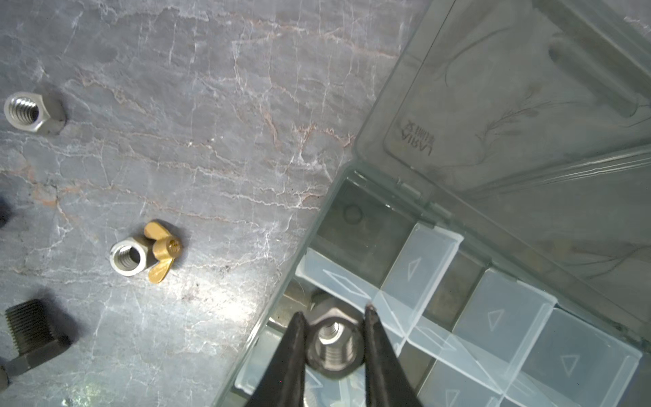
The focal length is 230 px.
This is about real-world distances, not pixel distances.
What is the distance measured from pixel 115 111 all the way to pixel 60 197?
0.227ft

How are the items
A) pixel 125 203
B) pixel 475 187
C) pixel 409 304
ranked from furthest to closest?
pixel 475 187
pixel 125 203
pixel 409 304

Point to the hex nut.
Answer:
(333, 348)

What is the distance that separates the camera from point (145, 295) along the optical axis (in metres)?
0.171

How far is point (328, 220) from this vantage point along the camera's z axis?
17.8 cm

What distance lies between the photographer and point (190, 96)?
16.6 cm

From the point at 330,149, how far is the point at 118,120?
152 millimetres

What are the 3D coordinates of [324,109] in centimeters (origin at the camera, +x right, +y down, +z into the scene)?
(-0.4, -6.3, 17.5)

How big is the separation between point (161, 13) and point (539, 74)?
294 mm

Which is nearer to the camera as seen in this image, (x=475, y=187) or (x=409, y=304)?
(x=409, y=304)

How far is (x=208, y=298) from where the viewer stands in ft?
0.577

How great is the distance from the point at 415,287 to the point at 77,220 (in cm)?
23.8

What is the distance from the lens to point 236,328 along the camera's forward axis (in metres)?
0.179

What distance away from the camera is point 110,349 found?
17.1cm

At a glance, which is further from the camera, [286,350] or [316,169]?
[316,169]

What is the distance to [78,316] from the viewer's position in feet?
0.551

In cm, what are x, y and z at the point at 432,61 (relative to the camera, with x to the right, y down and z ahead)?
(8.0, -9.9, 18.0)

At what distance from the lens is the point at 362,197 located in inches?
7.05
